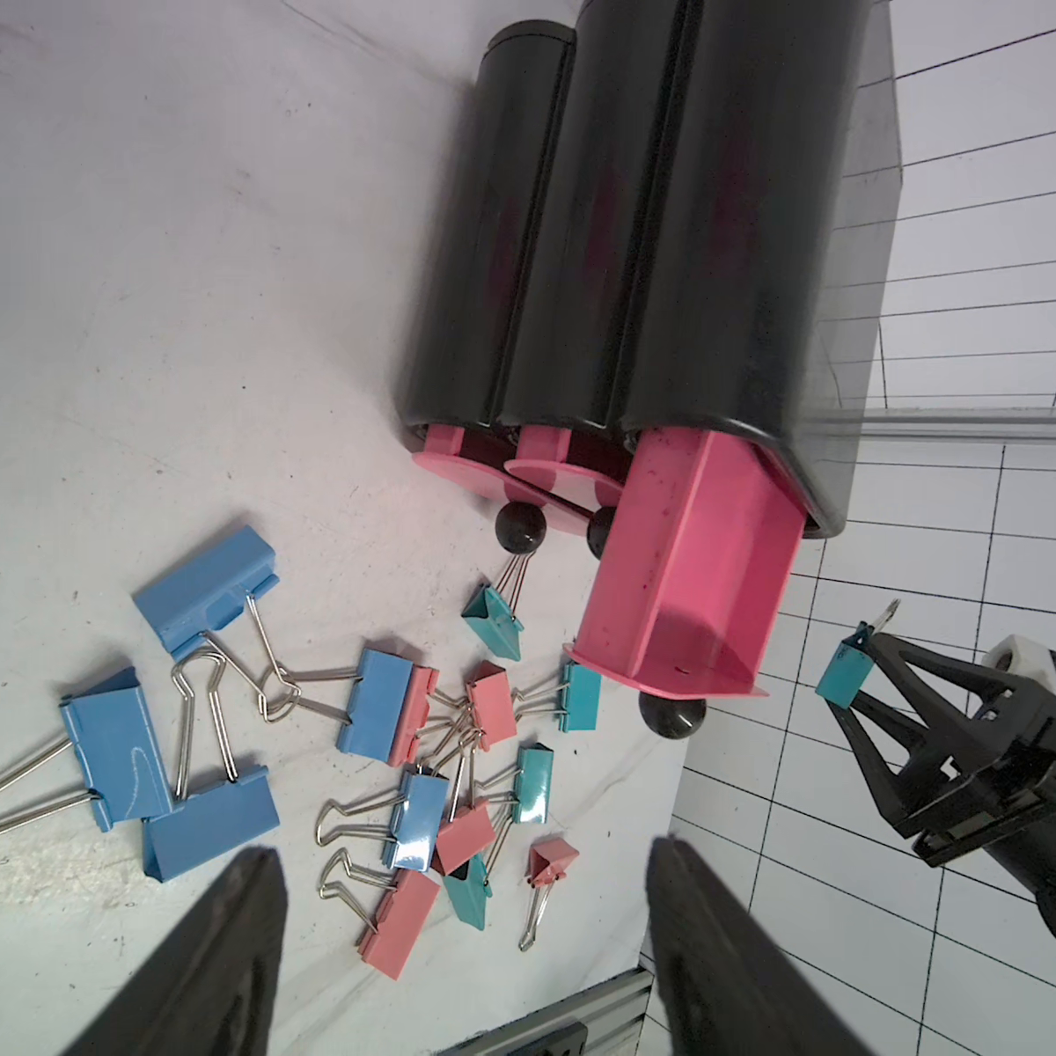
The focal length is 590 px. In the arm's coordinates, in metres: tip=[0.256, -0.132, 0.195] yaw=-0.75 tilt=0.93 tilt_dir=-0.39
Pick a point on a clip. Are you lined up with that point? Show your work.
Clip: at (194, 603)
Going straight down, the gripper lands at: (47, 625)
Gap right in the image ≈ 0.044 m
Gap up in the image ≈ 0.000 m
Image right, in the arm's axes = (cos(yaw), sin(yaw)) = (cos(-0.75), sin(-0.75)) = (0.732, -0.682)
Image up, in the arm's axes = (-sin(yaw), cos(yaw)) = (0.682, 0.732)
Move = gap right × image right + gap up × image up = 0.044 × (0.732, -0.682) + 0.000 × (0.682, 0.732) = (0.032, -0.030) m
Goal = tip + move = (0.256, -0.132) + (0.032, -0.030) = (0.288, -0.162) m
Distance to move = √(0.032² + (-0.030)²) = 0.044 m
Lined up (within 0.02 m)? 0.044 ≥ 0.02, so no
